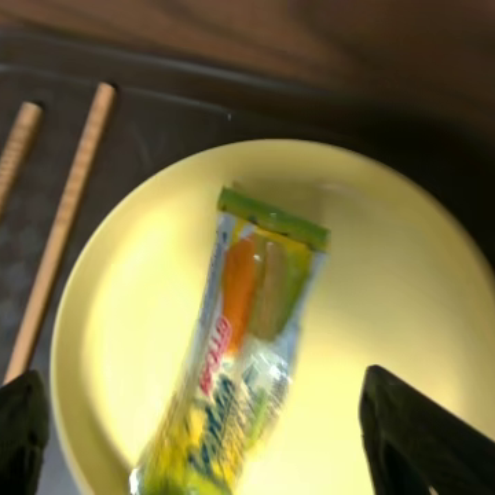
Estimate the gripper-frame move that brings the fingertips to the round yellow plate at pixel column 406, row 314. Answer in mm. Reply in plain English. Shift 91 mm right, 36 mm down and 91 mm forward.
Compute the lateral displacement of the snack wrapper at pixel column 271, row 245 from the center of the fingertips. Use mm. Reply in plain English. It's 32 mm right.
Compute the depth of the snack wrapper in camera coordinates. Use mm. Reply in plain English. It's roughly 189 mm from the lens.
